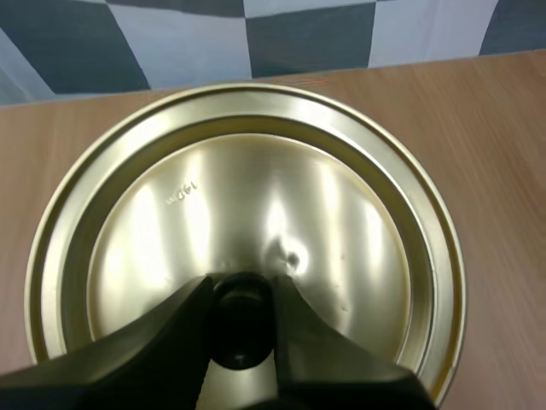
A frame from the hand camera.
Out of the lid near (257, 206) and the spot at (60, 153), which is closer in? That would be the lid near (257, 206).
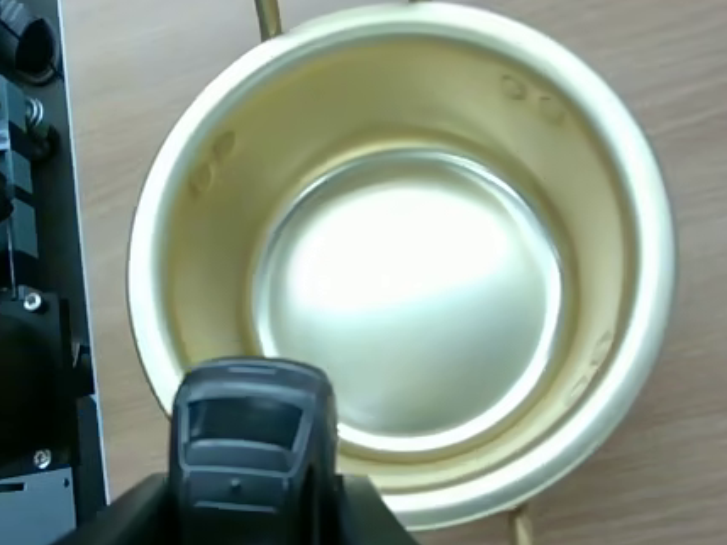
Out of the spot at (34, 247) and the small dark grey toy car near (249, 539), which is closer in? That would be the small dark grey toy car near (249, 539).
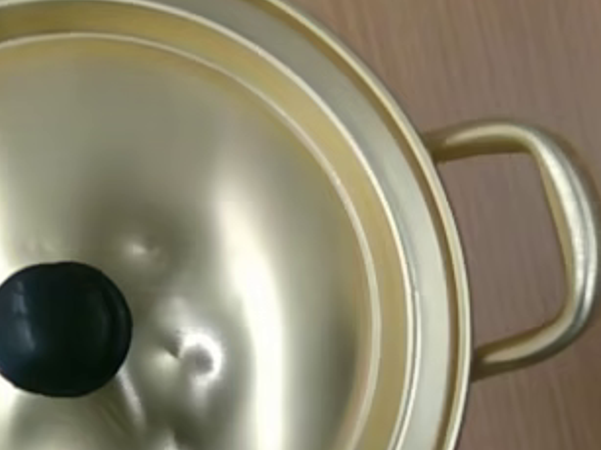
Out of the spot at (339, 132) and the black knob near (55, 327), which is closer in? That would be the black knob near (55, 327).
